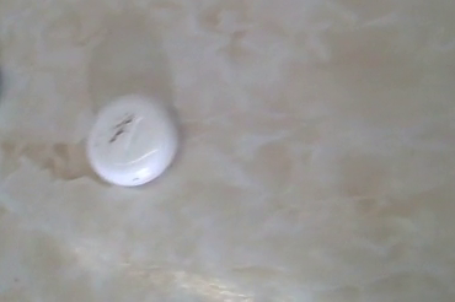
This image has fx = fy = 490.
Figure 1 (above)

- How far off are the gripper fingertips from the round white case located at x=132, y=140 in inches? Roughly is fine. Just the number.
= 6
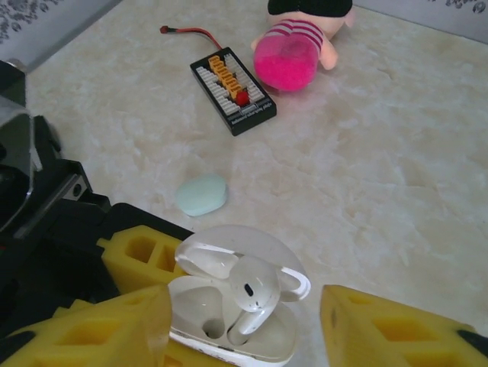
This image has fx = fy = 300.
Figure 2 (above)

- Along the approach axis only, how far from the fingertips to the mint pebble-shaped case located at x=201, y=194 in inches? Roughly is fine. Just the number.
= 9
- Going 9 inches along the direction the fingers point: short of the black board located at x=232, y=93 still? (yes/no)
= yes
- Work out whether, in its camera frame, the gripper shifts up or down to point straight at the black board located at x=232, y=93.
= up
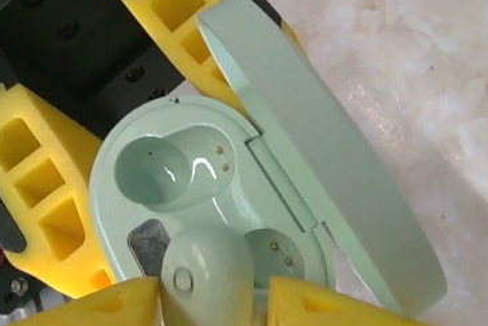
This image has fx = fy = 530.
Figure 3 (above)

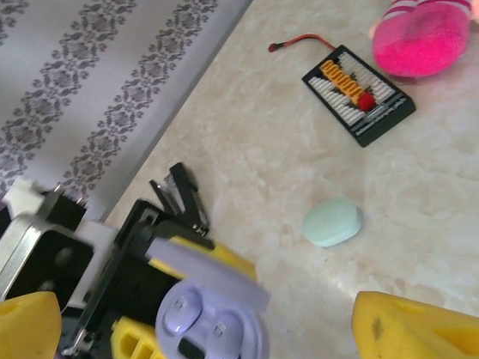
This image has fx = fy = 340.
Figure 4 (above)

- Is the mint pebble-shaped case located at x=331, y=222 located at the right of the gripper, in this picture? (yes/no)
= yes
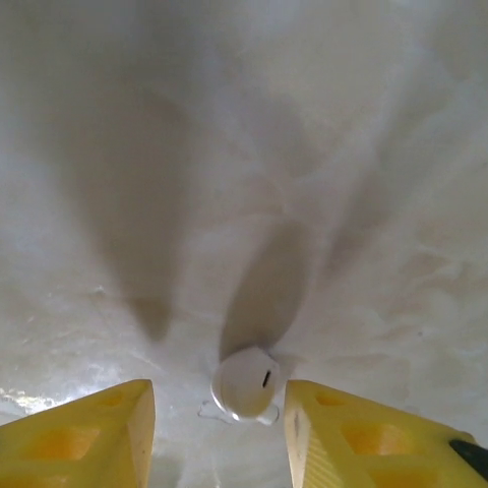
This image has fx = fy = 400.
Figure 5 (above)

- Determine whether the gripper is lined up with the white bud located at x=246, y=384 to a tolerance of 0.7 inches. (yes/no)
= yes
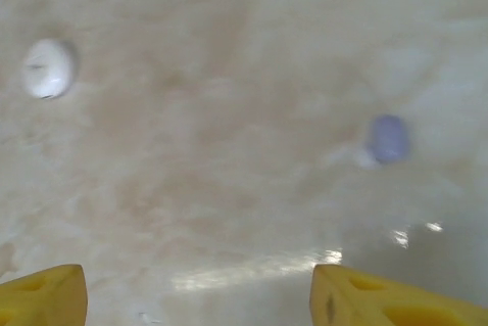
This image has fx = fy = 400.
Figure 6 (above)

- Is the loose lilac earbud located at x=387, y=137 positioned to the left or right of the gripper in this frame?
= right
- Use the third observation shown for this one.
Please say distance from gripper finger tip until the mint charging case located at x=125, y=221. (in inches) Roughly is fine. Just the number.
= 1
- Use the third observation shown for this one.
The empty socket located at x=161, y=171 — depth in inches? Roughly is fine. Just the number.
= 4
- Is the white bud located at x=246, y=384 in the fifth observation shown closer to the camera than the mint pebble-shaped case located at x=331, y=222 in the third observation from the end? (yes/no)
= yes
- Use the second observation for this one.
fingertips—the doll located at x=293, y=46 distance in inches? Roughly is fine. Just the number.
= 14
